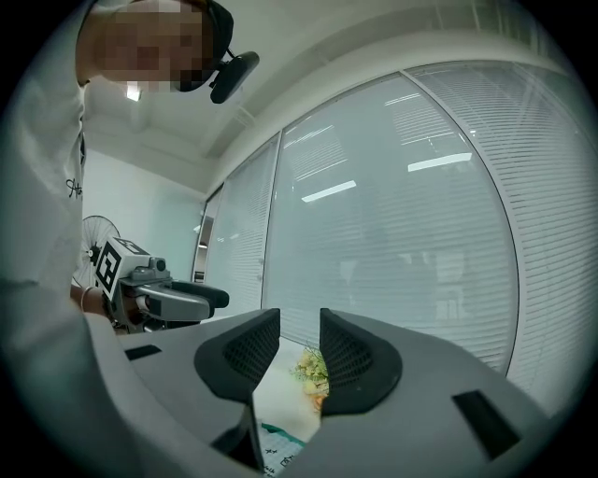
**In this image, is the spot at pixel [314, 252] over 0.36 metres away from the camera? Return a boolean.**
True

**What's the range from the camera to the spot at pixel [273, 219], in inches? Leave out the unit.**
33.4

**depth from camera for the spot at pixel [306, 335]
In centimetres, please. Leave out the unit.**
54.4

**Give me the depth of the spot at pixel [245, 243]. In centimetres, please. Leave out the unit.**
98.2

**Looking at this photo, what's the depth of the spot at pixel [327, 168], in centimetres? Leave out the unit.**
67.3

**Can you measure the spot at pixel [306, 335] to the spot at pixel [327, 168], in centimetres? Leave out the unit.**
80.3

